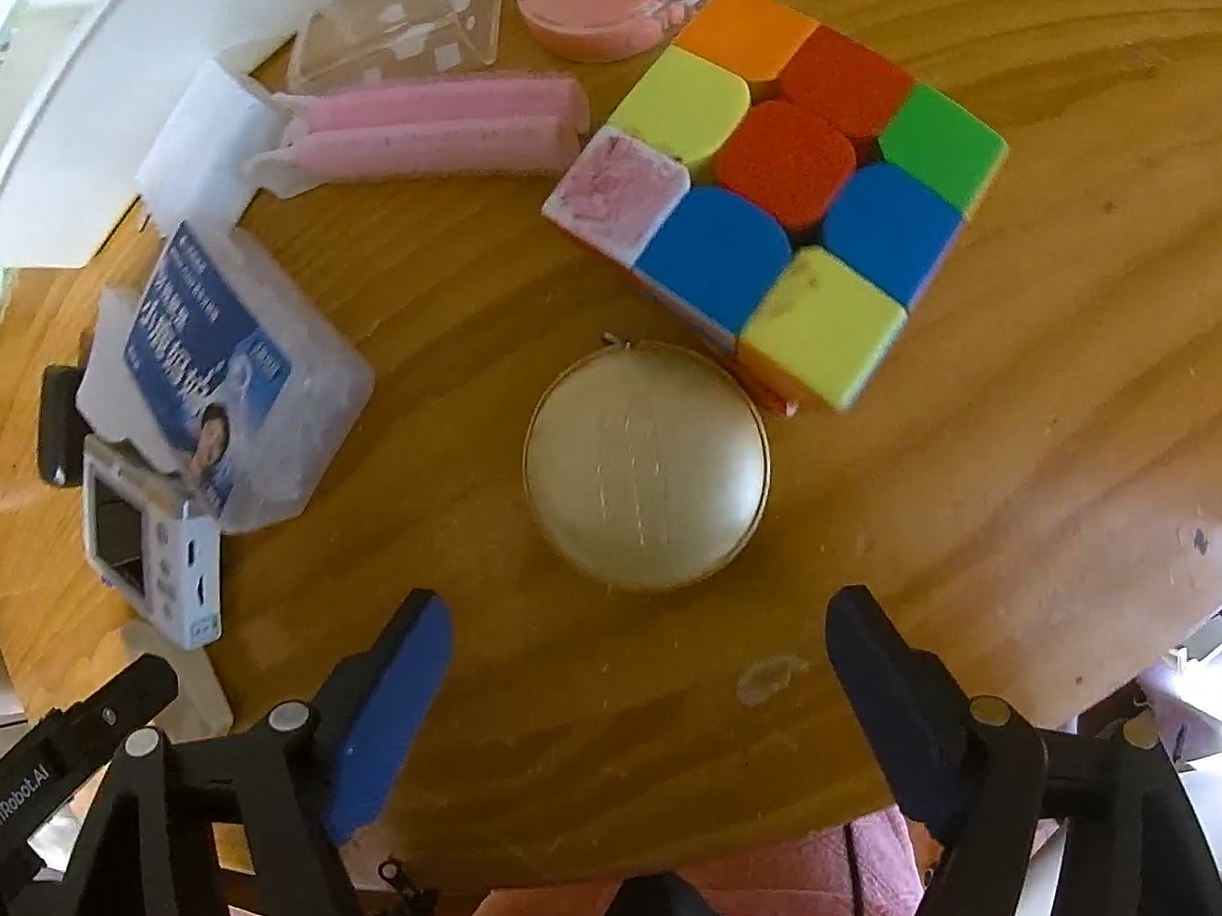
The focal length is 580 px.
Suppose someone insists the colourful puzzle cube near 782,184 is not closer to the camera than the round gold compact. Are they right or wrong?

wrong

If the colourful puzzle cube near 782,184 and the round gold compact swapped places, would the colourful puzzle cube near 782,184 look bigger to the camera afterward?

no

